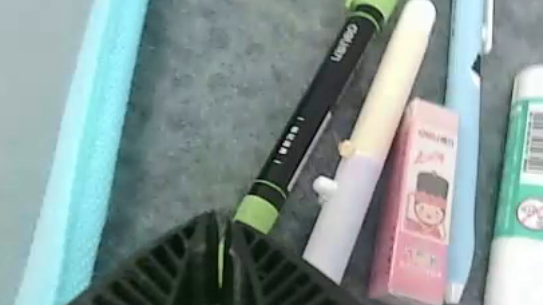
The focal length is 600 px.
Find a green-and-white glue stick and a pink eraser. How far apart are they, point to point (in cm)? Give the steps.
Green-and-white glue stick: pixel (531, 193), depth ≈ 18.4 cm
Pink eraser: pixel (415, 202), depth ≈ 17.1 cm
Offset across the image ≈ 3.8 cm
Depth offset = 18.4 − 17.1 = 1.3 cm
Total distance = √(offset across the image² + depth offset²) = √(3.8² + 1.3²) = 4.0 cm
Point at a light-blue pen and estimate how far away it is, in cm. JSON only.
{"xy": [467, 58], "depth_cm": 20.3}
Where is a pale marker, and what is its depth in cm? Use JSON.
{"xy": [373, 122], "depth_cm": 18.2}
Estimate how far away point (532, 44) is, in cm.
22.6
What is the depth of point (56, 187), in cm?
14.8
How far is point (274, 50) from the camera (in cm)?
19.1
